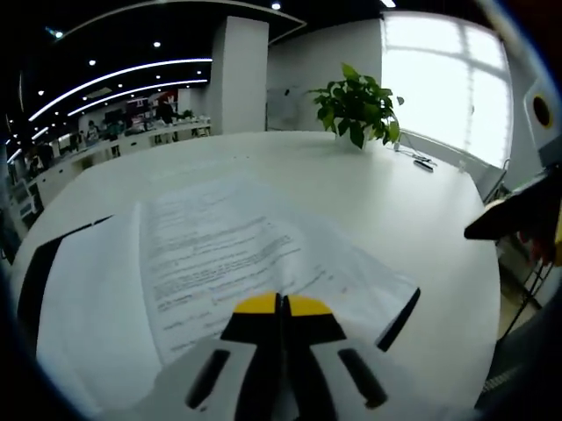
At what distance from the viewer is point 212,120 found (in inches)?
102.52

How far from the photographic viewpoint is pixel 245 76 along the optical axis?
2195 mm

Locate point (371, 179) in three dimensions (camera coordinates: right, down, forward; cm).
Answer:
(20.2, -7.1, 38.6)

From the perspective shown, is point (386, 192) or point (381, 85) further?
point (381, 85)

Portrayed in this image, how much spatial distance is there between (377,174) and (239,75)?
2.70 m

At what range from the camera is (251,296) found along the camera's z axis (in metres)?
0.12

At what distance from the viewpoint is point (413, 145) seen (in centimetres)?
164.4

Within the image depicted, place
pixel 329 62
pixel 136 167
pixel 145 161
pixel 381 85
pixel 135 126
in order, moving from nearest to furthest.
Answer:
pixel 136 167 < pixel 145 161 < pixel 381 85 < pixel 329 62 < pixel 135 126

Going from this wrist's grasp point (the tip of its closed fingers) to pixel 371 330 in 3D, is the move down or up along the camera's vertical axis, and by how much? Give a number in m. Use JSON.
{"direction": "down", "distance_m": 0.020}

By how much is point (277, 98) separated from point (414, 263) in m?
3.68

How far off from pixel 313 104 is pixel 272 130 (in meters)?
1.10

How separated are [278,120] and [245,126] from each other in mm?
890

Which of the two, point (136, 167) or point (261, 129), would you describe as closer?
point (136, 167)

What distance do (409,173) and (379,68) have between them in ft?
7.30

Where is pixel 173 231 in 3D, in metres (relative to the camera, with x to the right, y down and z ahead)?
(-0.118, 0.023, 0.173)

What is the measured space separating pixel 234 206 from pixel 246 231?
5.5 cm

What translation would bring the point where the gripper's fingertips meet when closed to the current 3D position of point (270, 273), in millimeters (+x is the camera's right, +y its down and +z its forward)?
(-13, -9, 24)

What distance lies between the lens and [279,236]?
0.597ft

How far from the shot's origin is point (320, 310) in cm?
8.6

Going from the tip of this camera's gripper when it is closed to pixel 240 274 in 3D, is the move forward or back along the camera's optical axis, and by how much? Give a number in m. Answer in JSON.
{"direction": "forward", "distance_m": 0.021}

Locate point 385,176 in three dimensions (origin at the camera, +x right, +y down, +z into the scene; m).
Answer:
(0.262, -0.086, 0.417)

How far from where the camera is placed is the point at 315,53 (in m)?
2.21

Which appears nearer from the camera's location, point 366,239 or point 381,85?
point 366,239

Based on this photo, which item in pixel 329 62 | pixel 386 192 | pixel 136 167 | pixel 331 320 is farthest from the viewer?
pixel 329 62

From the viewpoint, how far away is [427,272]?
0.15m

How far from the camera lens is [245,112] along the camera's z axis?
250.3 cm

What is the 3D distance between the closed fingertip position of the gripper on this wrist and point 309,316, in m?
0.04
